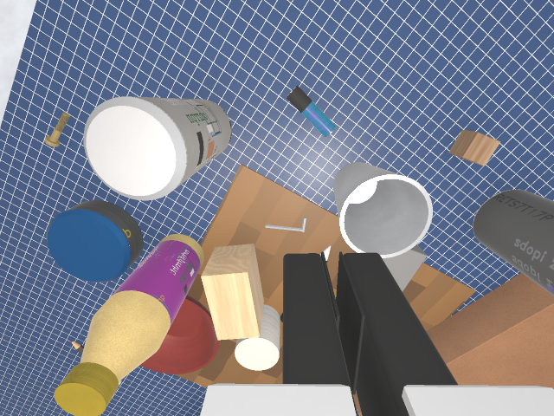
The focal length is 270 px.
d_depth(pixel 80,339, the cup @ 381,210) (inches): 4.5
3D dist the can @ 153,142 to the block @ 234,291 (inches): 6.7
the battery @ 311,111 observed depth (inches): 9.4
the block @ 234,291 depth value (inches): 10.2
